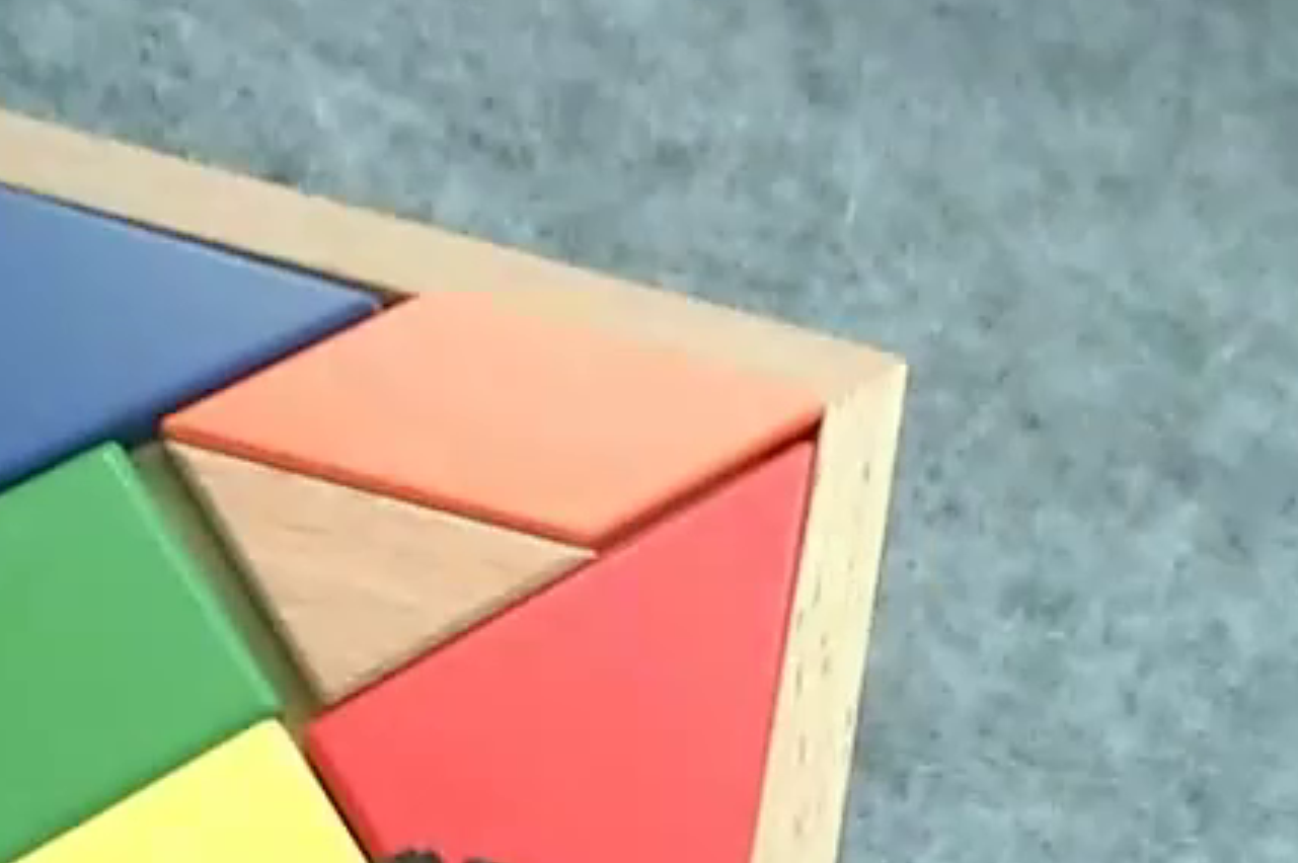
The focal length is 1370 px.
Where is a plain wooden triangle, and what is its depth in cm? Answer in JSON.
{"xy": [354, 572], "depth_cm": 14.8}
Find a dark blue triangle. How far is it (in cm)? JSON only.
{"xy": [34, 329], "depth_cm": 15.1}
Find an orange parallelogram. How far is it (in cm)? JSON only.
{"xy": [493, 402], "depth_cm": 15.8}
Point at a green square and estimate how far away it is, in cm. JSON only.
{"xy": [34, 648], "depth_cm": 14.1}
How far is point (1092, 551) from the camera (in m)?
0.175
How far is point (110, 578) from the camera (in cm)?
14.4
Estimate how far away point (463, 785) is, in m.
0.144
